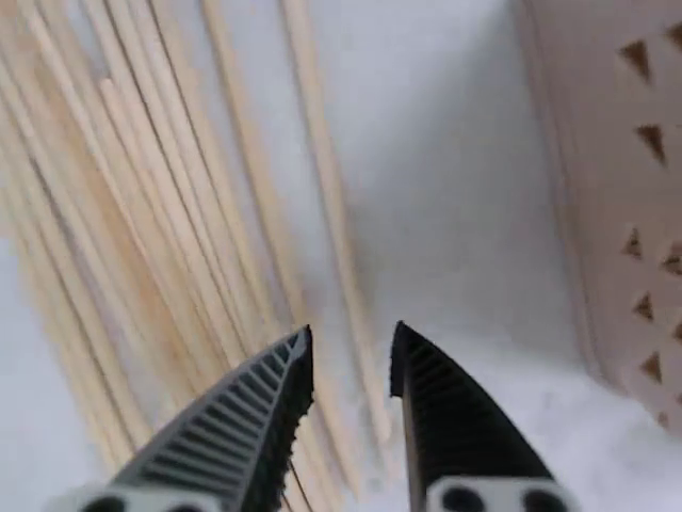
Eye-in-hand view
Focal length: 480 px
distance camera point (188, 284)
In centimetres, please.
=> About 15.9 centimetres from the camera.
distance camera point (501, 442)
In centimetres, please.
=> About 8.8 centimetres from the camera.
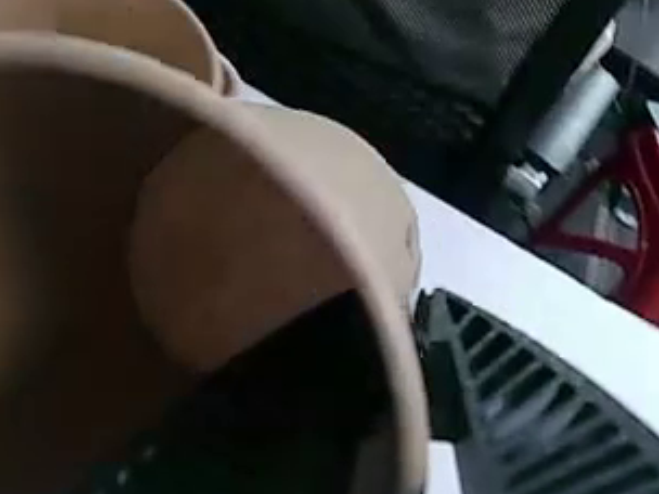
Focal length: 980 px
distance camera point (181, 423)
In centimetres, please.
=> About 10.8 centimetres from the camera.
distance camera point (629, 185)
In centimetres, please.
=> About 128.3 centimetres from the camera.
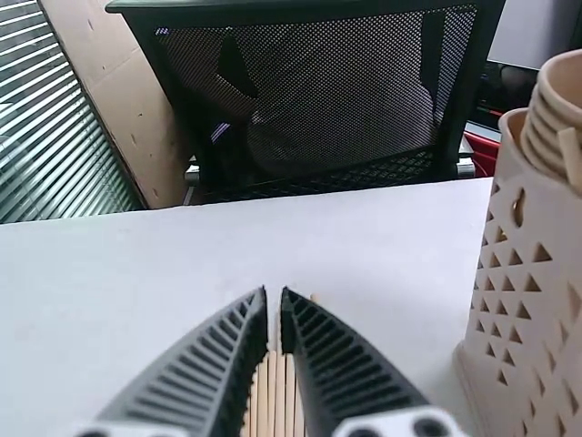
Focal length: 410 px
distance camera point (30, 418)
In centimetres, please.
=> About 25.8 centimetres from the camera.
distance camera point (121, 329)
In centimetres, please.
=> About 30.5 centimetres from the camera.
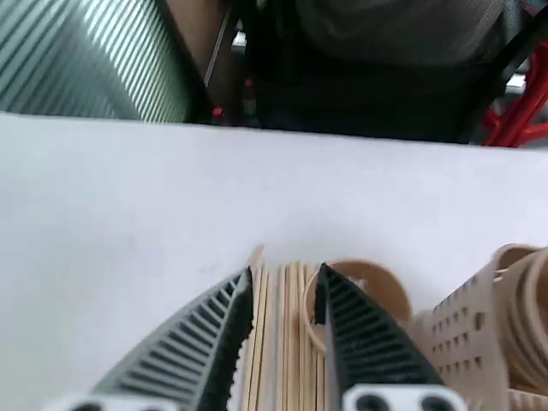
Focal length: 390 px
distance camera point (403, 365)
In centimetres, please.
=> About 9.0 centimetres from the camera.
distance camera point (61, 268)
In centimetres, please.
=> About 35.2 centimetres from the camera.
